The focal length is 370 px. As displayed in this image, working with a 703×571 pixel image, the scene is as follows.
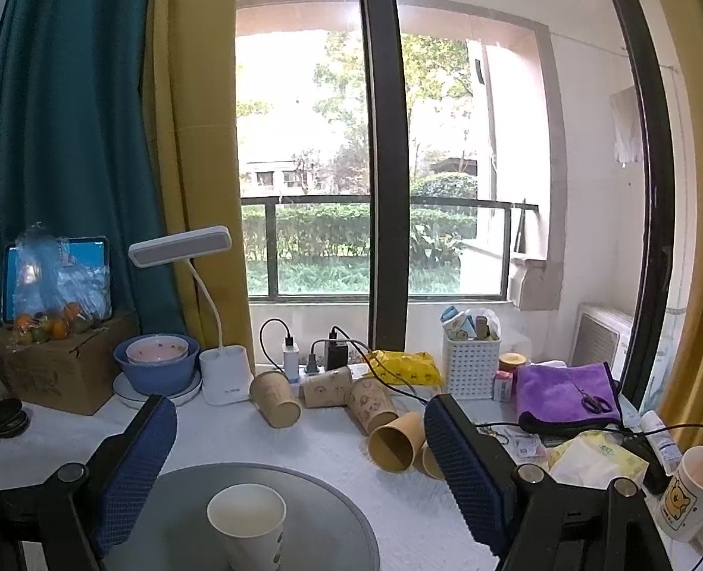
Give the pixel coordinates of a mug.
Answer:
(694, 498)

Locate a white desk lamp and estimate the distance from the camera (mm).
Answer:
(223, 378), 631 mm

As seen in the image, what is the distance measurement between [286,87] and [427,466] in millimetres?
1555

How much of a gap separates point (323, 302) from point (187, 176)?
159.5 cm

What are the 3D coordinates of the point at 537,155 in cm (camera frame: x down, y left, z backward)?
(-84.0, -123.5, -207.3)

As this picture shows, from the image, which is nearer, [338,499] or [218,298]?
[338,499]

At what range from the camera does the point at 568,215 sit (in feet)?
6.780

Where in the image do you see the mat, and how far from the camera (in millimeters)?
(335, 550), 310 millimeters

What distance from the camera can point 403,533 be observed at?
0.339 m

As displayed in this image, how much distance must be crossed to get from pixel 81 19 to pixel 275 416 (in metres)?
0.882

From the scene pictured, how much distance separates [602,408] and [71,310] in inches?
37.45

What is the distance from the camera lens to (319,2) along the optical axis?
53.77 inches

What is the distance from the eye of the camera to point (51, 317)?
48.7 centimetres

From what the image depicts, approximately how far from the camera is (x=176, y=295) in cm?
64.3

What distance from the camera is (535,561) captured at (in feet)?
0.170

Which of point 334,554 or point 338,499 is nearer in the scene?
point 334,554

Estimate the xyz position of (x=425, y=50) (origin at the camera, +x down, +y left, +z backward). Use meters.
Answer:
(-1.448, -0.511, -1.914)

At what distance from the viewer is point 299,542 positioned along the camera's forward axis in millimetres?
319

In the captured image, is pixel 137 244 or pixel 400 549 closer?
pixel 400 549

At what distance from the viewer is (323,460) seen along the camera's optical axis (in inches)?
18.51
